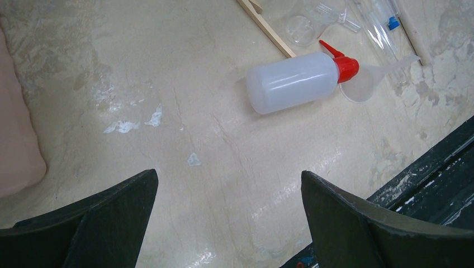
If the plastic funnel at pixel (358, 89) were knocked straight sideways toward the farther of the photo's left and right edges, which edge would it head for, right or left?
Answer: left
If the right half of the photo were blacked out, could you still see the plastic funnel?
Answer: no
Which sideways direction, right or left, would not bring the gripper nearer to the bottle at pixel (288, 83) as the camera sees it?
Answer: left
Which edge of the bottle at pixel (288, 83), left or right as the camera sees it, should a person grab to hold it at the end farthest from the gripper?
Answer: right
